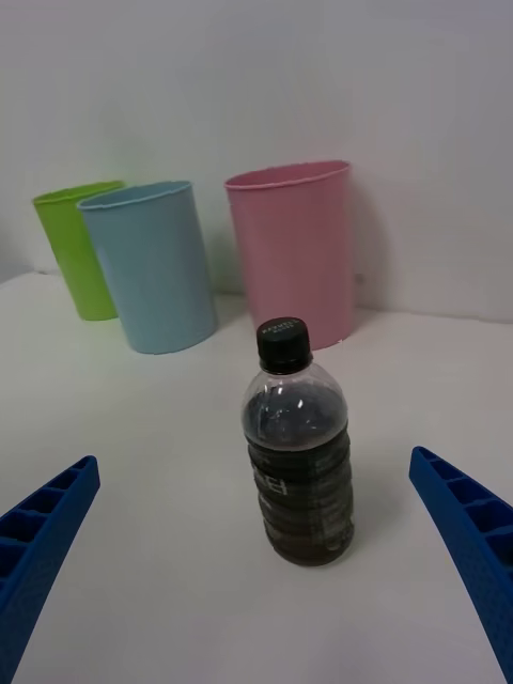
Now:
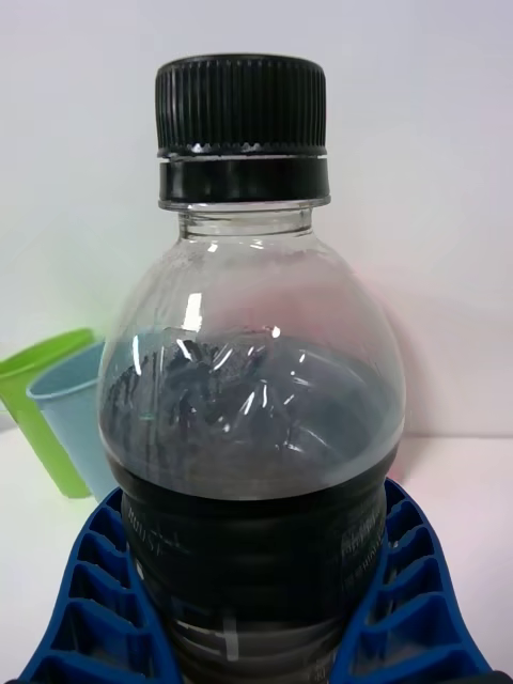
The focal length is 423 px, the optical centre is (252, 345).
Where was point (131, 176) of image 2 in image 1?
[185, 41]
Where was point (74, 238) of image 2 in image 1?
[122, 93]
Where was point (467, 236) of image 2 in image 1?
[445, 140]
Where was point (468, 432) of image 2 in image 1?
[413, 308]
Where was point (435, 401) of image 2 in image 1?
[394, 279]
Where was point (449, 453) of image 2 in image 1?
[394, 320]
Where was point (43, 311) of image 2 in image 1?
[81, 160]
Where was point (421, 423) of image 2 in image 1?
[380, 297]
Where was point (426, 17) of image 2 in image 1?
out of view
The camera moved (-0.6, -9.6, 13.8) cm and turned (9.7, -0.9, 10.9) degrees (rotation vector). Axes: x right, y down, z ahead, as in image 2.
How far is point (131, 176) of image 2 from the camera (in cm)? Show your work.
Same point in image 1: (185, 41)
Lens distortion: too large to triangulate
Estimated depth ≈ 53.1 cm
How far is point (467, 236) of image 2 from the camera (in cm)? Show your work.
Same point in image 1: (445, 140)
Lens distortion: small
Without the rotation = (445, 140) rotated by (-9.7, 0.9, -10.9) degrees = (406, 191)
Disparity in x = 406 - 467 = -61 px
Pixels from centre = 406 - 252 = 154 px
Depth = (focal length × move right - pixels from centre × move ahead) / disparity = (423 × (-0.6) - 154 × 13.8) / (-61) = (-253.8 - 2125.2) / (-61) = -2379 / (-61) = 39.0 cm
